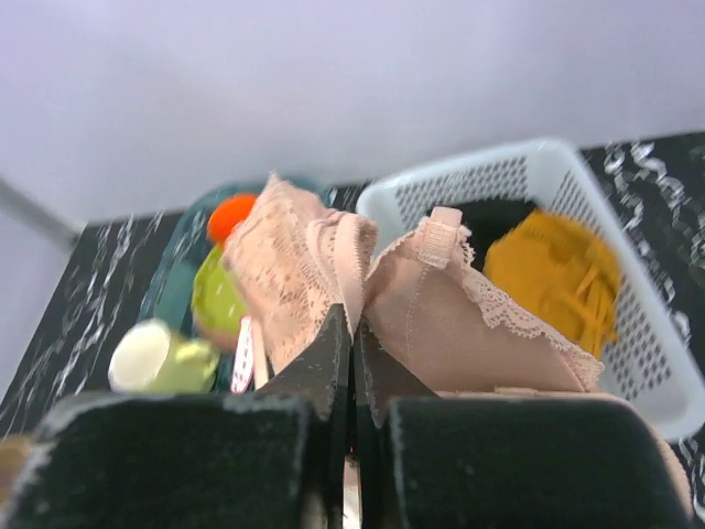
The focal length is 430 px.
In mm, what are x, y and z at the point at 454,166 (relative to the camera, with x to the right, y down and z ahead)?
(121, -126, 533)

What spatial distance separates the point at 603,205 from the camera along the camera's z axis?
1.460 feet

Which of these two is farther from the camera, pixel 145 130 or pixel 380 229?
pixel 145 130

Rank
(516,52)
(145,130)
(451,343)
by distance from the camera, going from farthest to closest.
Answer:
(145,130)
(516,52)
(451,343)

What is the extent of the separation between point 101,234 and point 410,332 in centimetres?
85.3

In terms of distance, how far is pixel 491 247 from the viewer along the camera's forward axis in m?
0.48

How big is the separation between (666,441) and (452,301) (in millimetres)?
117

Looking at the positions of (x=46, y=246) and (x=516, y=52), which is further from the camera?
(x=46, y=246)

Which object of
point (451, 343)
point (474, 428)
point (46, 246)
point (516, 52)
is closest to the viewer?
point (474, 428)

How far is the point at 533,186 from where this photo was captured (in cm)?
54.4

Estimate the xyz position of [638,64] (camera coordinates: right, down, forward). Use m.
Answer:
(0.336, -0.244, 0.509)

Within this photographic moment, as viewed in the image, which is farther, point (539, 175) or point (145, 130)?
point (145, 130)

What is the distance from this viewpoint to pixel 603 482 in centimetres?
3.0

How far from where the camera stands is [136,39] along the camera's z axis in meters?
0.51

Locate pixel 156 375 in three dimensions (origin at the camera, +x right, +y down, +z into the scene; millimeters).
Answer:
(-223, 118, 478)

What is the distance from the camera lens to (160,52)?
1.727ft

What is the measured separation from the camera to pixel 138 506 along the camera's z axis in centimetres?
2.9

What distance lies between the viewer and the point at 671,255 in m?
0.51

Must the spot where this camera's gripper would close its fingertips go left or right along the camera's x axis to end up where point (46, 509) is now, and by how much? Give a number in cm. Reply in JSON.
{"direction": "left", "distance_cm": 1.9}

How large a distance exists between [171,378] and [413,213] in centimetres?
36.3

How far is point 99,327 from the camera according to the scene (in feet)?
2.29

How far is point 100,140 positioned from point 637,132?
790mm

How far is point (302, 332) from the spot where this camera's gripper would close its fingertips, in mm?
20

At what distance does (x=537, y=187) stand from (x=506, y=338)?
1.463ft

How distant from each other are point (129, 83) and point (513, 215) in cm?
52.5

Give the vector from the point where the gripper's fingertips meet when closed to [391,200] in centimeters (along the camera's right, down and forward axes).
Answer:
(4.7, -10.9, 40.8)

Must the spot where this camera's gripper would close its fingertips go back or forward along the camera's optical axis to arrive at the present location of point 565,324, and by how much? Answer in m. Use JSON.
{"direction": "forward", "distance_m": 0.277}
